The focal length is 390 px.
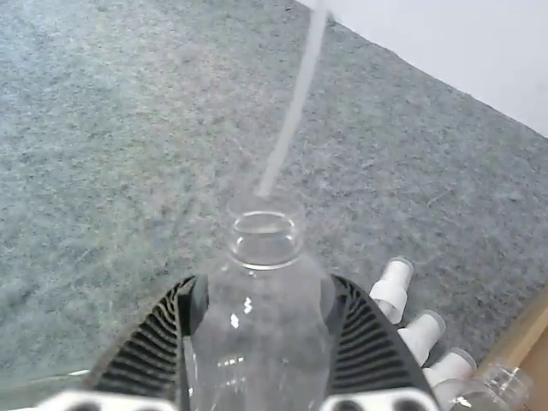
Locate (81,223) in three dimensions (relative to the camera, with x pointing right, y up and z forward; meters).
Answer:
(-0.136, -0.012, 0.264)

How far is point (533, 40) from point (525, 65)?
0.024m

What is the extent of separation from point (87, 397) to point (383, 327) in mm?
69

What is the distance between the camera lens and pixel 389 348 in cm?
9.2

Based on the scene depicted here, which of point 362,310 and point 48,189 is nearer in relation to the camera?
point 362,310

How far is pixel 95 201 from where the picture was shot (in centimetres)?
27.5

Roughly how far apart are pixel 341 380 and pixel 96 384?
2.02 inches

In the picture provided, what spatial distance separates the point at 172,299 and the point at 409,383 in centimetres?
6.7

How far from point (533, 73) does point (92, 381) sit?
1.447 ft

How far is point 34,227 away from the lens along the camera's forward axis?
25.5 centimetres

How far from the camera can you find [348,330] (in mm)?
101

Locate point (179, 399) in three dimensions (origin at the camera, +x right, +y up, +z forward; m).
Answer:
(-0.021, -0.040, 0.080)

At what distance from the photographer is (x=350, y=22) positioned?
0.456 metres

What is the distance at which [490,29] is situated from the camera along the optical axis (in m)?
0.372

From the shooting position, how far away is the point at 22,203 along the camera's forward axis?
26.4cm

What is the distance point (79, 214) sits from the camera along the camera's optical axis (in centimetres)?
26.7

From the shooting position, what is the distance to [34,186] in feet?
0.906

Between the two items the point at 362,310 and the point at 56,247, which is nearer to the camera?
the point at 362,310

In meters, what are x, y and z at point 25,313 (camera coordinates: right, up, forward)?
(-0.148, -0.062, 0.224)
